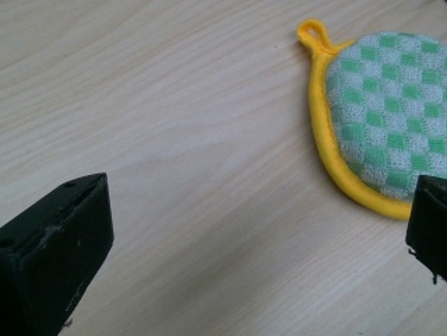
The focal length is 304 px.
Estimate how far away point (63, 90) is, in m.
0.183
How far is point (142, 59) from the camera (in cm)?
19.5
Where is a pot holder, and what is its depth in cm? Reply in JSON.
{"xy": [418, 116], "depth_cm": 16.7}
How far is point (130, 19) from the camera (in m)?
0.205
